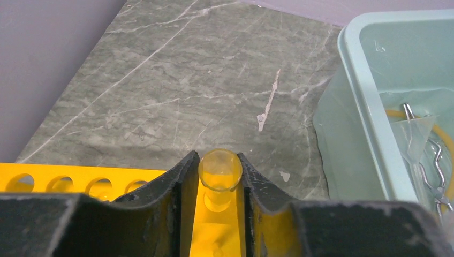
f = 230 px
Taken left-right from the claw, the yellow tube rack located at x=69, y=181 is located 12.5 cm left.
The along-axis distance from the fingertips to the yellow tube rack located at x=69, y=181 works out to 0.6 cm.
